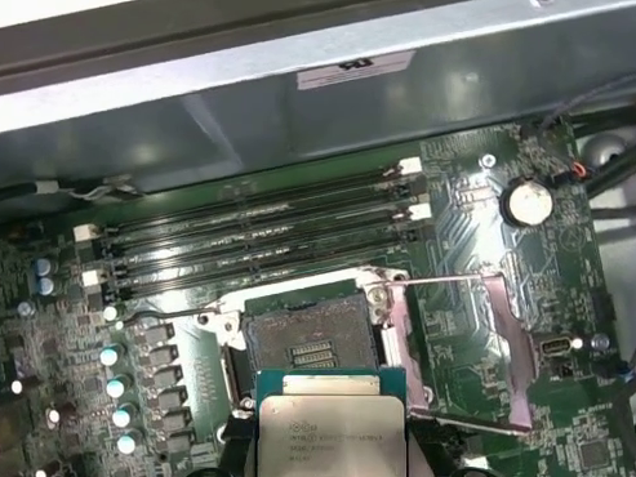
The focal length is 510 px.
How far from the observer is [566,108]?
23.3 cm

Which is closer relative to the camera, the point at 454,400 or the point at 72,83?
the point at 72,83

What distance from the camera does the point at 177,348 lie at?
239 mm

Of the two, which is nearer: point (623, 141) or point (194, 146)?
point (194, 146)

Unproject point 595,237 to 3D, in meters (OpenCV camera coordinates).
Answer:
(0.133, 0.000, 0.246)

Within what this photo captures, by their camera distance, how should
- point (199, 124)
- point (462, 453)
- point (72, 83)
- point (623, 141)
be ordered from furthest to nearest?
1. point (623, 141)
2. point (462, 453)
3. point (199, 124)
4. point (72, 83)

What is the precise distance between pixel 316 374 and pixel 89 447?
154mm

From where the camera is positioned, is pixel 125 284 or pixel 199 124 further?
pixel 125 284

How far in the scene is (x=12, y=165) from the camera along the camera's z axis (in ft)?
0.532

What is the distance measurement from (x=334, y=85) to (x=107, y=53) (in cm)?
6.9

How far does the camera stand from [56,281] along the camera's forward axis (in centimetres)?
23.9

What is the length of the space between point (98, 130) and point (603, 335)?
0.235m

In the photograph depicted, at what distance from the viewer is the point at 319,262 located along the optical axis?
0.791ft

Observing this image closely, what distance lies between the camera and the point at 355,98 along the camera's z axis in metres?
0.162

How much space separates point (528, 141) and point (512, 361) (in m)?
0.105

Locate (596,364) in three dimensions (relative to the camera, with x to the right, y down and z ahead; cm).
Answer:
(13.3, 6.0, 24.5)

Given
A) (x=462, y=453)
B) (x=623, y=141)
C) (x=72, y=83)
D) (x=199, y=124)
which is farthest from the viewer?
(x=623, y=141)

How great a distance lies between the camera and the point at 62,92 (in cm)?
9.2

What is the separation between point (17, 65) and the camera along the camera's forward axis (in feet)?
0.299

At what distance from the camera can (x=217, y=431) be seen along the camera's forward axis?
239 mm

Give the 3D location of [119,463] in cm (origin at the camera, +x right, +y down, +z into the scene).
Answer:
(-9.5, 10.8, 23.8)

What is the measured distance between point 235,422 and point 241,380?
0.312 feet

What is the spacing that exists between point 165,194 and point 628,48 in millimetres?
191
